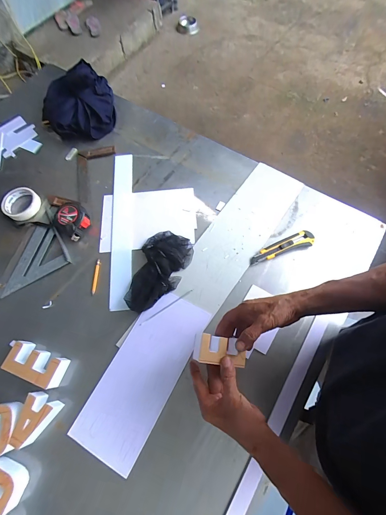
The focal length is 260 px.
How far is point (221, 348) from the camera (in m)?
0.439
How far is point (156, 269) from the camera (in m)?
0.576
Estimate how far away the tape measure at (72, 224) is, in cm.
66.6
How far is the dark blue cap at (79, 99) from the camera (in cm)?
77.6
